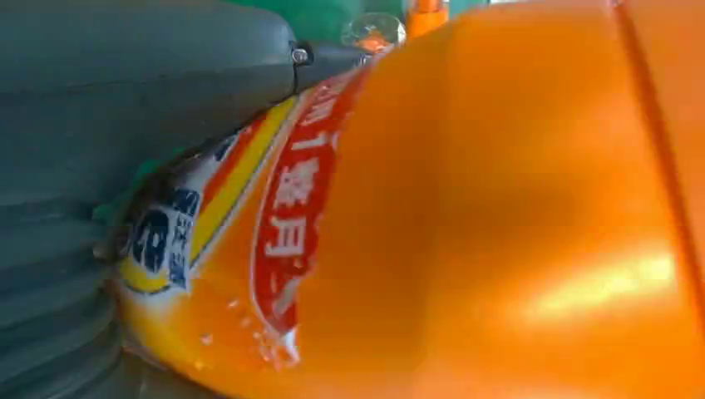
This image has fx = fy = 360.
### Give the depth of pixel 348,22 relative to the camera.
About 357 millimetres

